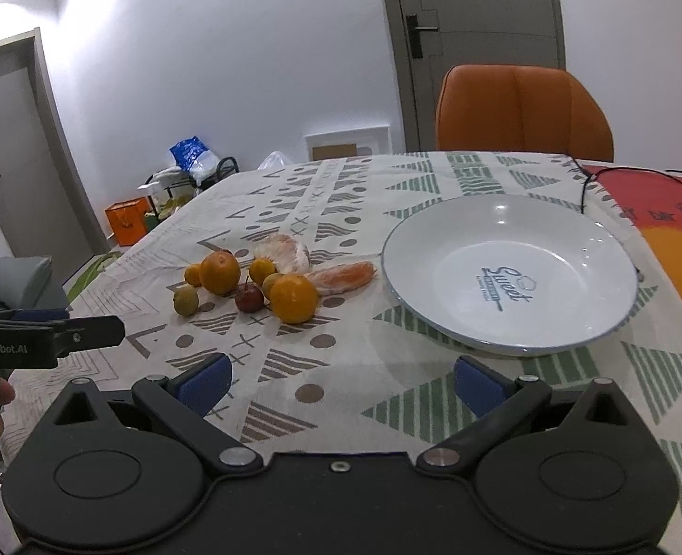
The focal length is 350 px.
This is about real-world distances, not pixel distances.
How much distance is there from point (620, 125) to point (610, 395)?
141.4cm

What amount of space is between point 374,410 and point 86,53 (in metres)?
2.909

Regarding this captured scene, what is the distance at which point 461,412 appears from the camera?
18.4 cm

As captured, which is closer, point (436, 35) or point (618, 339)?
point (618, 339)

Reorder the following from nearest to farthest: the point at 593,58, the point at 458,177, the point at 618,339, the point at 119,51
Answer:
the point at 618,339 < the point at 458,177 < the point at 593,58 < the point at 119,51

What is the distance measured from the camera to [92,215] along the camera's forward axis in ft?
7.304

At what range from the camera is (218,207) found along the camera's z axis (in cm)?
53.5

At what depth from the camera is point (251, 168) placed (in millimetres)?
1968

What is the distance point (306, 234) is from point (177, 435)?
0.341 metres

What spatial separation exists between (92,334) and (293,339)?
14.6 centimetres

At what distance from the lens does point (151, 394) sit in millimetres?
75

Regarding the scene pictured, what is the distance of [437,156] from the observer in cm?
55.5

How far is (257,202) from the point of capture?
0.509 meters

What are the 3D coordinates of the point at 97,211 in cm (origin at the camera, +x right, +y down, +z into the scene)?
(-198.6, -52.8, 228.4)

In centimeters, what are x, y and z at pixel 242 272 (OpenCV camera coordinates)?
(-10.4, -0.5, 35.5)

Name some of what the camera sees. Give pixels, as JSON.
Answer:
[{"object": "white plate", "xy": [424, 311]}]

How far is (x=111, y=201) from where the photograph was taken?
2.342m

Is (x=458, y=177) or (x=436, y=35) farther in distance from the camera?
(x=436, y=35)
